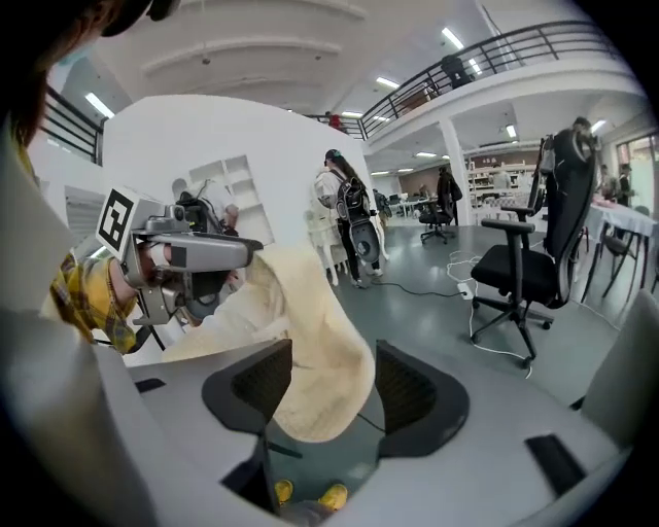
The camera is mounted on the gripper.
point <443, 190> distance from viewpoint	2008 millimetres
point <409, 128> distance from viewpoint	2666 millimetres
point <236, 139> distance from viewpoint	1431 millimetres
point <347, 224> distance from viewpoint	1576 millimetres
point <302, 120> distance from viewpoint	1772 millimetres
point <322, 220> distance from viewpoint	2001 millimetres
